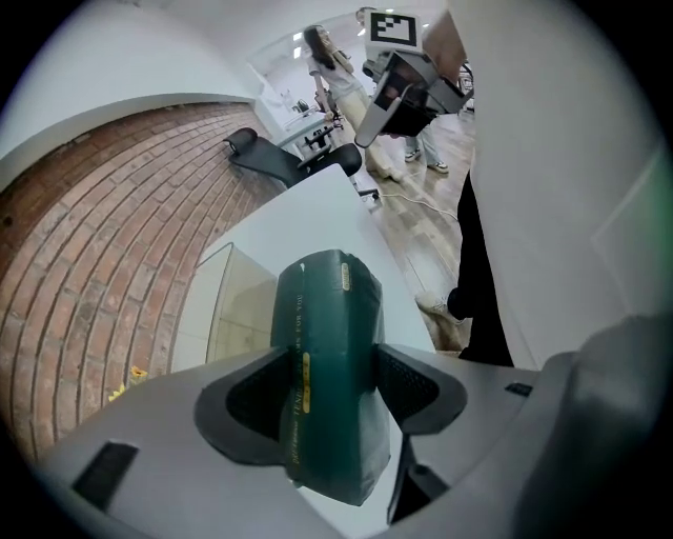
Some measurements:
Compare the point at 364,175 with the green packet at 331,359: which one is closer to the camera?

Closer: the green packet at 331,359

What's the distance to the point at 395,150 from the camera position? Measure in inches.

Looks like 66.8 in.

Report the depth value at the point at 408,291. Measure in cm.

Around 16.7 cm.

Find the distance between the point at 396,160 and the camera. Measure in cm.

156.4 cm or so.

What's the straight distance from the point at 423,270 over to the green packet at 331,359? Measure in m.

Roughly 0.963 m in a straight line.

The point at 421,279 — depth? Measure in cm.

I'd estimate 86.9 cm.

